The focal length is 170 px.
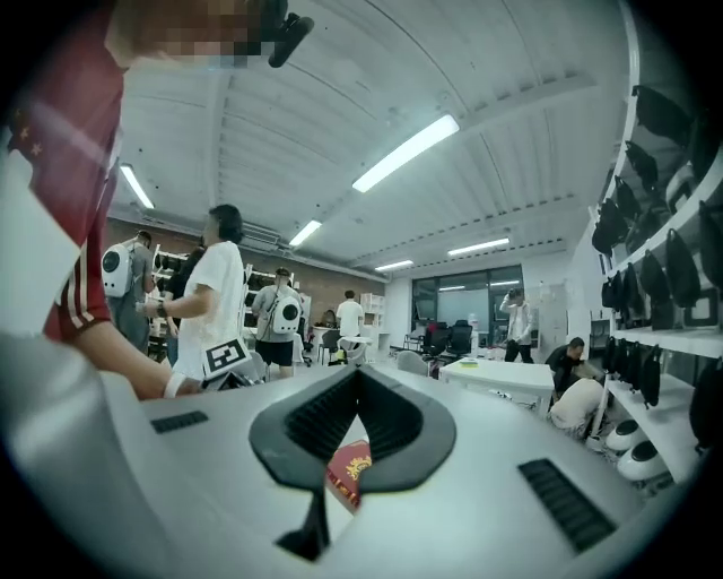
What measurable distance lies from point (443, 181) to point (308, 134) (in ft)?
5.65

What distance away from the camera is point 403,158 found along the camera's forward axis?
1.31 metres

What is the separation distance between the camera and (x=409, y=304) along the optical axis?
4.95 metres

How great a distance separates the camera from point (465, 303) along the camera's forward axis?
4.21m

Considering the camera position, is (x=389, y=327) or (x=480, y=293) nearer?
(x=480, y=293)

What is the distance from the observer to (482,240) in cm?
320.3

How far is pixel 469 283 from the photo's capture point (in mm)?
4227

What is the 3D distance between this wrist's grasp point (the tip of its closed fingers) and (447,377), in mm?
1393

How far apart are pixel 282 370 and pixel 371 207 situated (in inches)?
108.90

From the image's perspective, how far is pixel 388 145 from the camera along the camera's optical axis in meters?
1.52

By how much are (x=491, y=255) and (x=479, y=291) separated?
1.00m

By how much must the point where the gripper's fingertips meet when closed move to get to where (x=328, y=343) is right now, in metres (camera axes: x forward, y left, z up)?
(3.310, 0.682, -1.215)

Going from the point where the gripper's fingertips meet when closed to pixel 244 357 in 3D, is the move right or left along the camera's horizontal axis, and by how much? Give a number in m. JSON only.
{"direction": "left", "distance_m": 0.147}

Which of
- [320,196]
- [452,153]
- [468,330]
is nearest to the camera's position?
[452,153]

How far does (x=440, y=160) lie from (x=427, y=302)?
397.4 centimetres

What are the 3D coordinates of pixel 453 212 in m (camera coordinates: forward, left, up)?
(2.518, -1.539, 1.176)

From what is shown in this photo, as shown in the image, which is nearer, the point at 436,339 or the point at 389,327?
the point at 436,339

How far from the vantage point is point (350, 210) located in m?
2.81

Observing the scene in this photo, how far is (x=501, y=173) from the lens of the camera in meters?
1.55

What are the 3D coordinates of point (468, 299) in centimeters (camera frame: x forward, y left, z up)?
(418.9, -292.0, -45.0)

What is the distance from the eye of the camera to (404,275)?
5.34 metres

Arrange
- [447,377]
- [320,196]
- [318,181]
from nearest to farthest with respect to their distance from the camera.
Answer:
[447,377]
[318,181]
[320,196]

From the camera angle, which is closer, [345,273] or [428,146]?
[428,146]

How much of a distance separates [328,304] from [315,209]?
2.91 metres

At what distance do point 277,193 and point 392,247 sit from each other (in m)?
2.81

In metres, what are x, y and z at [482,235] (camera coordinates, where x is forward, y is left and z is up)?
(3.030, -2.525, 0.971)

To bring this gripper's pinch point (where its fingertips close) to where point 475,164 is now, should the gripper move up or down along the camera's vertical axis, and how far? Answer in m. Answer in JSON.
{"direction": "up", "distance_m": 1.441}
